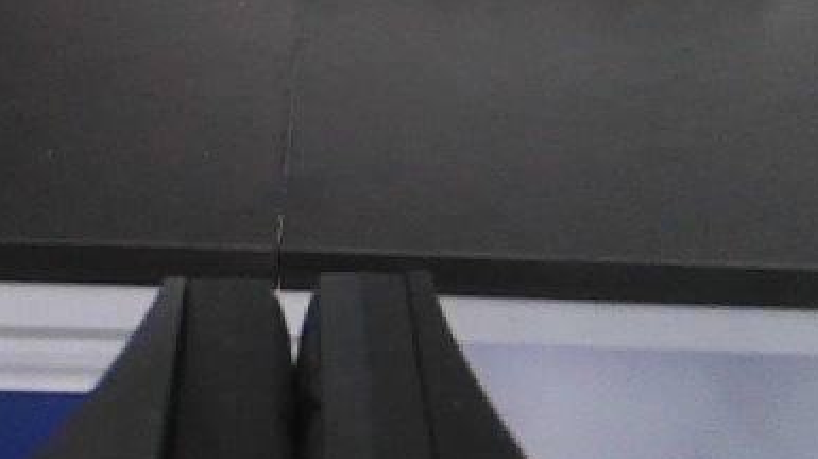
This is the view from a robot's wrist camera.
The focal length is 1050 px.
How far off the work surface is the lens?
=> 26.8 cm
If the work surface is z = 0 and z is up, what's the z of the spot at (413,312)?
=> 20.5 cm
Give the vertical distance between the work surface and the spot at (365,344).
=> 20.6 cm
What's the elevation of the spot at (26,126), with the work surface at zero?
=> 0.0 cm
